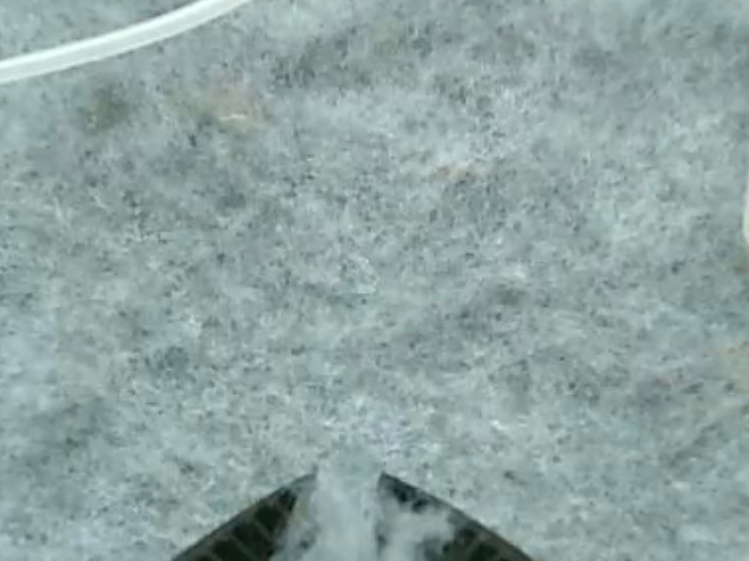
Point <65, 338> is 0.0 centimeters above the table.
